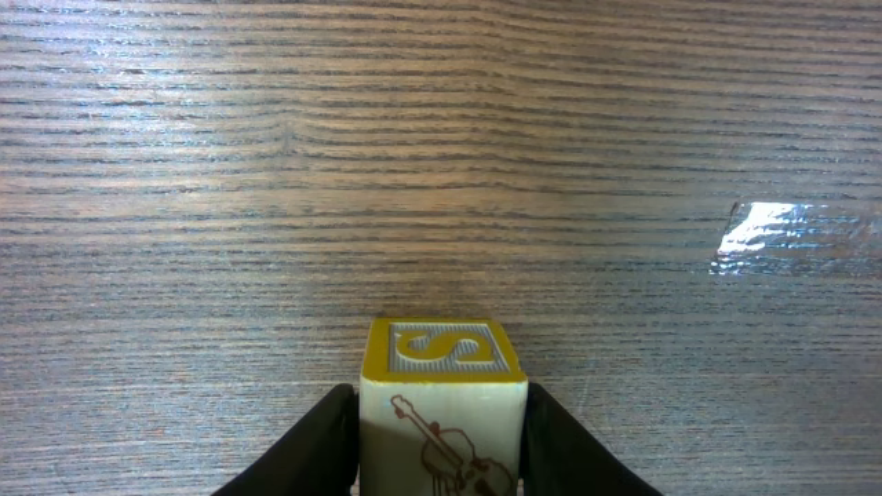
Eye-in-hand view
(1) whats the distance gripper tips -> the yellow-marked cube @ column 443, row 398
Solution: 2.0 cm away.
